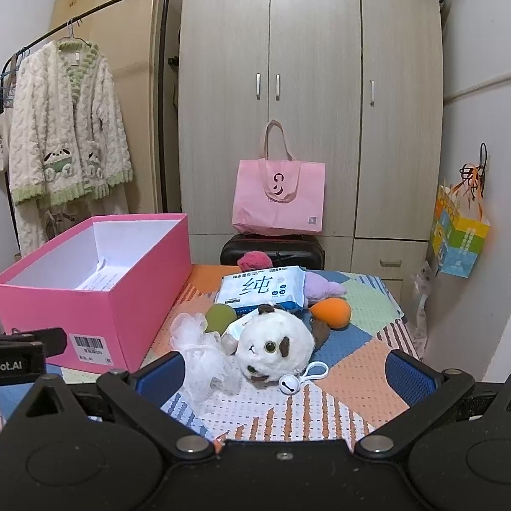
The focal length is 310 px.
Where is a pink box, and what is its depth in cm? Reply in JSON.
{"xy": [101, 310], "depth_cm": 26.3}
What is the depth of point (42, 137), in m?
0.720
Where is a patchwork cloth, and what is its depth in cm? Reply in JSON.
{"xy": [352, 400], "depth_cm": 29.5}
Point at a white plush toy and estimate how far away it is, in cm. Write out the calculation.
Location: (276, 345)
Opposite edges: (257, 382), (291, 314)
Size in pixels = √((291 - 257)² + (382 - 314)²) = 76 px
True size ≈ 7.6 cm
Distance = focal length × true size / size in pixels = 310 × 7.6 / 76 = 31.0 cm
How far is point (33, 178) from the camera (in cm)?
71.9
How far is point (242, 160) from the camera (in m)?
1.076
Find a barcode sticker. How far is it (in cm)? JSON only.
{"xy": [92, 349], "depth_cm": 28.6}
